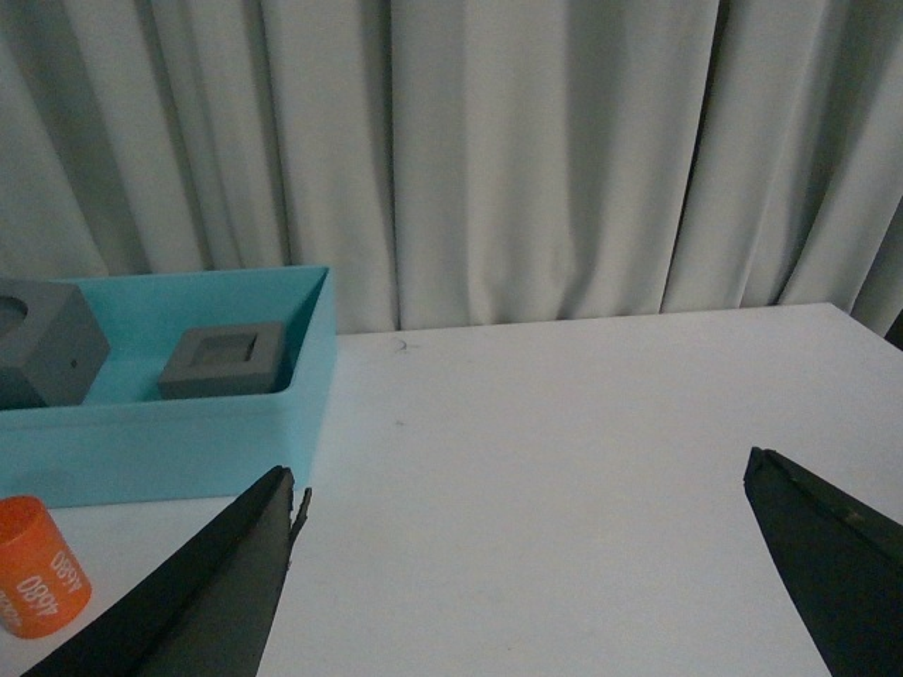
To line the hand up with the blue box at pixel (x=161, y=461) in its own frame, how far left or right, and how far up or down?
left: 22.9 centimetres, then down: 21.8 centimetres
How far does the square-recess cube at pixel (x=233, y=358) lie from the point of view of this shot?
47.9 centimetres
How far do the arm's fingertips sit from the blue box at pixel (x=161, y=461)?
40.0 centimetres
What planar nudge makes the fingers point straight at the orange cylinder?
left: 25.8 centimetres, then down: 23.1 centimetres
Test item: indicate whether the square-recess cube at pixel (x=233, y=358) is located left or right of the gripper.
left
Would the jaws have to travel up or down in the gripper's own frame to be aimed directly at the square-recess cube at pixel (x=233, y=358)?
down
